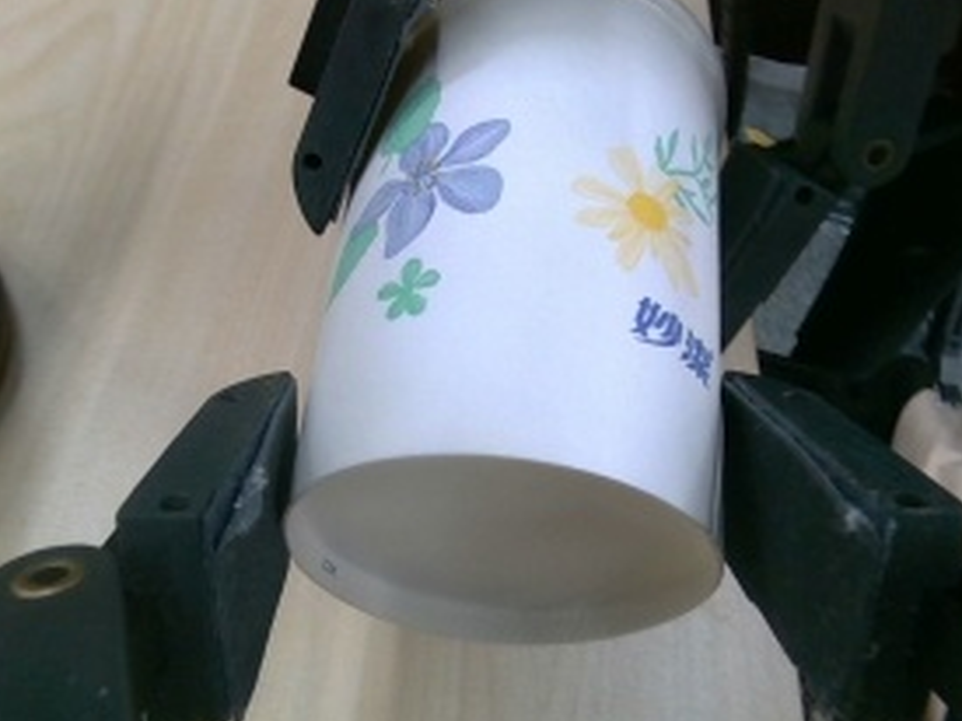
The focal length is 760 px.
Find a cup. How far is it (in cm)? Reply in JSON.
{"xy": [533, 341], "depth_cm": 7.2}
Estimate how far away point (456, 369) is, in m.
0.071
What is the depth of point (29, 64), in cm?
25.0
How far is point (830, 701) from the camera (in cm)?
7.1
